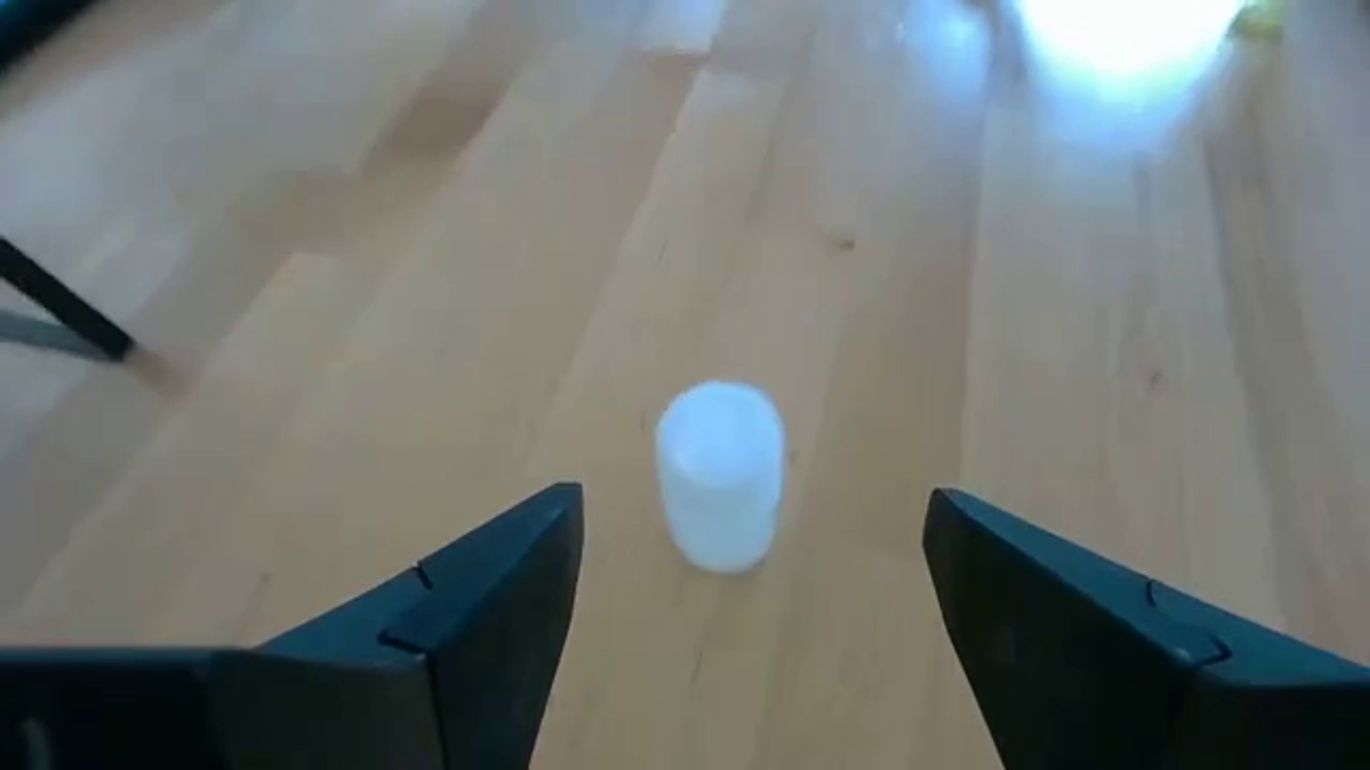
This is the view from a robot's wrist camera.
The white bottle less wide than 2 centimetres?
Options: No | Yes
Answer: No
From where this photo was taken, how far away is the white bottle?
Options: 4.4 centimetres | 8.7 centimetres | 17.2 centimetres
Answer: 17.2 centimetres
